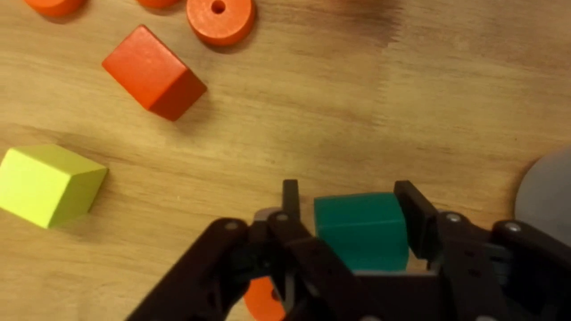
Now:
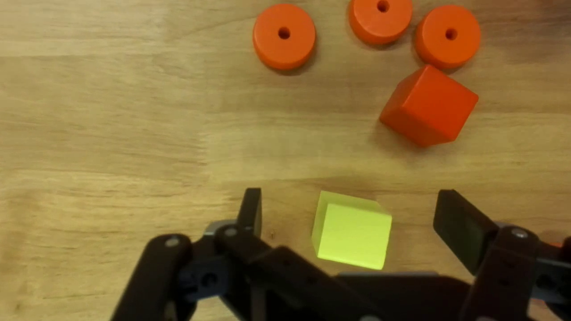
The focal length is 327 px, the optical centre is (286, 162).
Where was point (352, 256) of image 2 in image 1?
[16, 206]
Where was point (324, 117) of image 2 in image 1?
[79, 71]
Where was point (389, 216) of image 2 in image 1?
[66, 174]
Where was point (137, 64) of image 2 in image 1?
out of view
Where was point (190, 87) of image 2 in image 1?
out of view
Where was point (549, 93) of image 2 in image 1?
[328, 93]
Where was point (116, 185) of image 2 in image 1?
out of view
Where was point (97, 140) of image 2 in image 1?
out of view
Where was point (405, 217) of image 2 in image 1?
[134, 191]
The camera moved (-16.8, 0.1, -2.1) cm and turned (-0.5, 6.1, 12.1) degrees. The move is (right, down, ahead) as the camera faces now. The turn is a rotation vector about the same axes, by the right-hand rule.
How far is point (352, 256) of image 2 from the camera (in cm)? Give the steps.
Same point in image 1: (16, 206)
Lens distortion: small
With the camera's turn undone = (16, 206) rotated by (0.5, -6.1, -12.1) degrees = (-30, 272)
Disparity in x = -30 - 352 = -382 px
Pixels from centre = -30 - 286 = -316 px
Depth = (focal length * move right - pixels from centre * move ahead) / disparity = (327 * (-16.8) - (-316) * (-2.1)) / (-382) = (-5493.6 - 663.6) / (-382) = -6157.2 / (-382) = 16.1 cm
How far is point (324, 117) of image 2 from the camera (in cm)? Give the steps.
Same point in image 1: (79, 71)
Lens distortion: small
With the camera's turn undone = (79, 71) rotated by (0.5, -6.1, -12.1) degrees = (10, 114)
Disparity in x = 10 - 324 = -314 px
Pixels from centre = 10 - 286 = -276 px
Depth = (focal length * move right - pixels from centre * move ahead) / disparity = (327 * (-16.8) - (-276) * (-2.1)) / (-314) = (-5493.6 - 579.6) / (-314) = -6073.2 / (-314) = 19.3 cm
